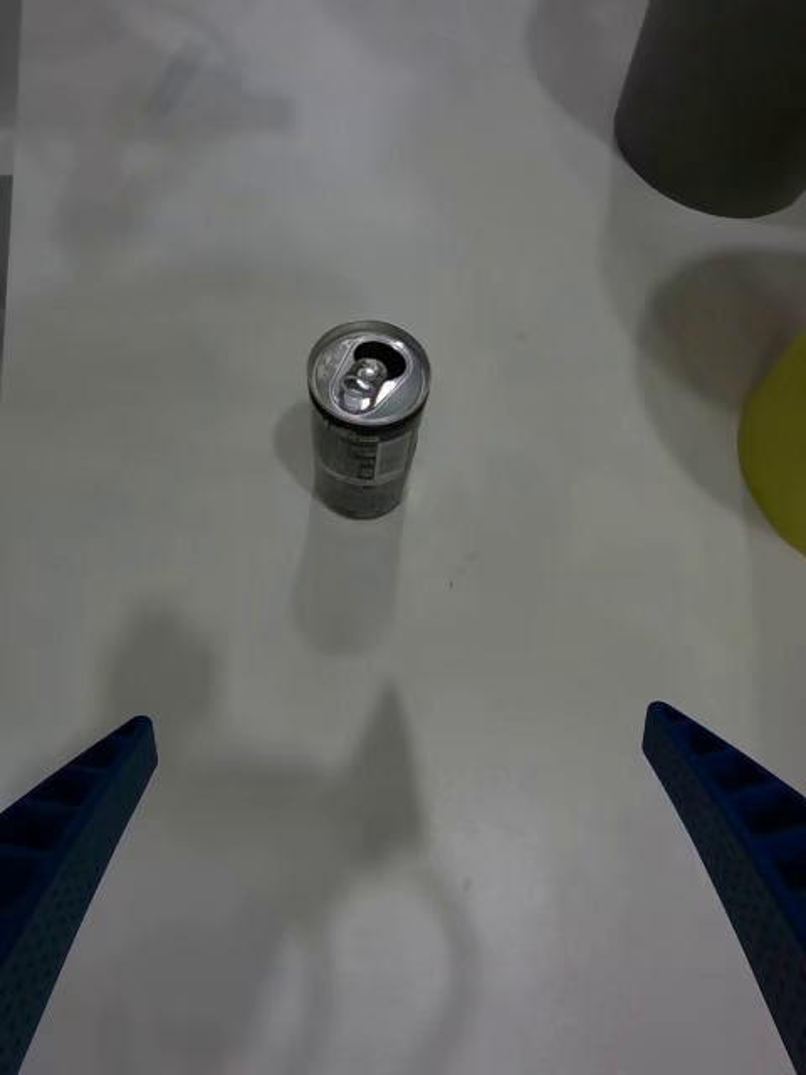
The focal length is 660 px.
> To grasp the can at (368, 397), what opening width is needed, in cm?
4.5 cm.
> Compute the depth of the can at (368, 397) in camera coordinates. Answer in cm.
26.6 cm.
